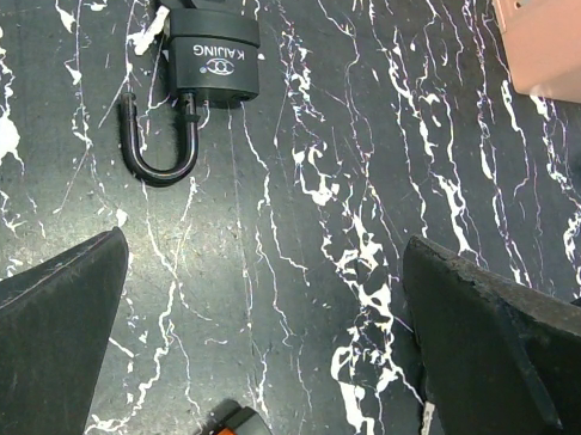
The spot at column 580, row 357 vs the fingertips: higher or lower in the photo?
lower
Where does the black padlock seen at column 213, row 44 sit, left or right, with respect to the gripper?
left
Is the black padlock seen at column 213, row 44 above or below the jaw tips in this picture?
above
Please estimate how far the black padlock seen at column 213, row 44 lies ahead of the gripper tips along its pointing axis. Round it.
6 in
